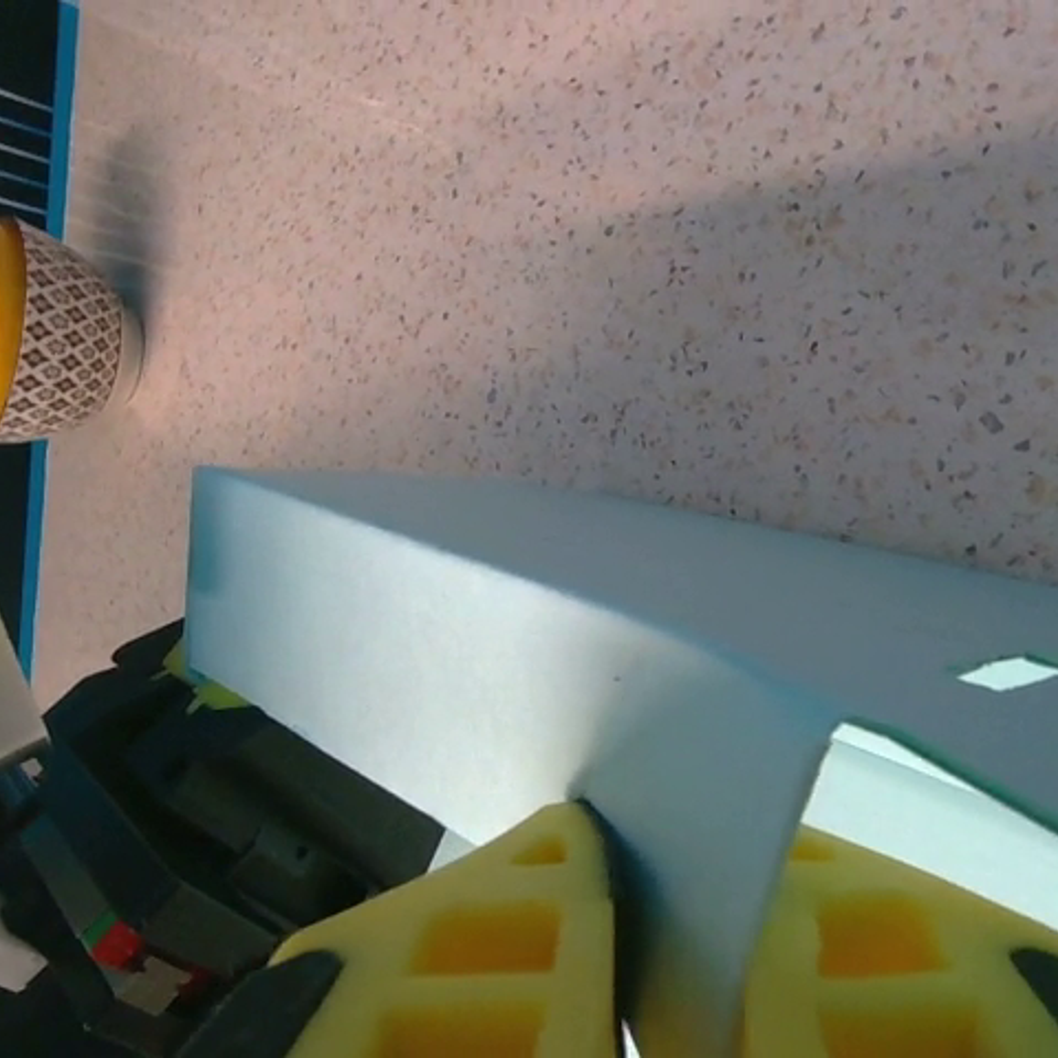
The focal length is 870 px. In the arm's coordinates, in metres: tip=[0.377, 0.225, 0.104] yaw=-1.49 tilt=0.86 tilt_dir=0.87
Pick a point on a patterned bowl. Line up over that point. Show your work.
Patterned bowl: pixel (40, 331)
Going straight down, the gripper lands at: (984, 755)
Offset right in the picture: about -0.412 m
Offset up in the picture: about 0.166 m
Picture right, in the arm's axes = (cos(yaw), sin(yaw)) = (cos(-1.49), sin(-1.49)) = (0.081, -0.997)
Picture up, in the arm's axes = (-sin(yaw), cos(yaw)) = (0.997, 0.081)
Move = offset right * picture right + offset up * picture up = -0.412 * (0.081, -0.997) + 0.166 * (0.997, 0.081) = (0.132, 0.424) m
Goal = tip + move = (0.377, 0.225) + (0.132, 0.424) = (0.509, 0.649) m
Distance to move = sqrt(0.132^2 + 0.424^2) = 0.444 m
Lined up already (within 0.02 m)? 0.444 >= 0.02, so no
